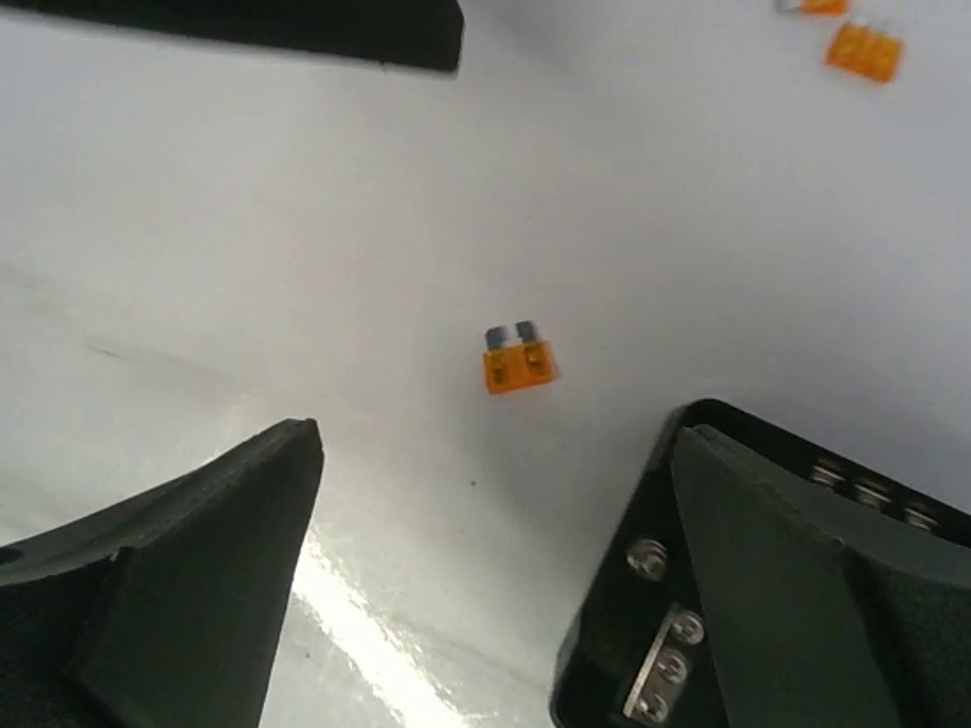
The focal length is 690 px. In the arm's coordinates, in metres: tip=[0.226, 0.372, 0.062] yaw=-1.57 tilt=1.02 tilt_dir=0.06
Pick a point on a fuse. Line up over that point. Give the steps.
Fuse: at (523, 363)
Going straight down, the gripper lands at: (509, 440)
Offset right in the image ≈ 0.004 m
Offset up in the image ≈ 0.022 m
Image right, in the arm's axes = (cos(yaw), sin(yaw)) = (cos(-1.57), sin(-1.57)) = (0.001, -1.000)
Image up, in the arm's axes = (-sin(yaw), cos(yaw)) = (1.000, 0.001)
Move = offset right × image right + offset up × image up = 0.004 × (0.001, -1.000) + 0.022 × (1.000, 0.001) = (0.022, -0.004) m
Goal = tip + move = (0.226, 0.372) + (0.022, -0.004) = (0.248, 0.368) m
Length of the move = √(0.022² + (-0.004)²) = 0.022 m
Lined up to begin with (within 0.02 m)? 0.022 ≥ 0.02, so no
